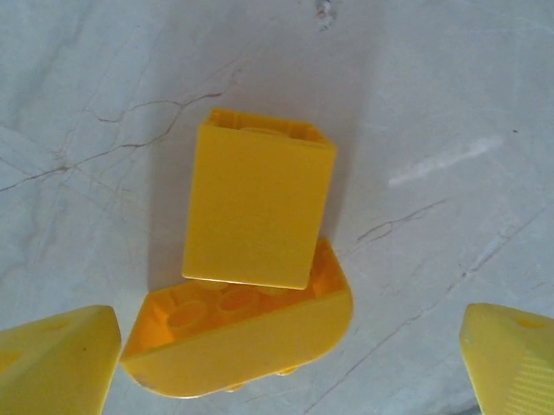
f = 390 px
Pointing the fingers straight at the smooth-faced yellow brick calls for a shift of one centimetre to the left and three centimetres up.
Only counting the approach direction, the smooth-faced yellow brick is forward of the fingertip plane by one centimetre.
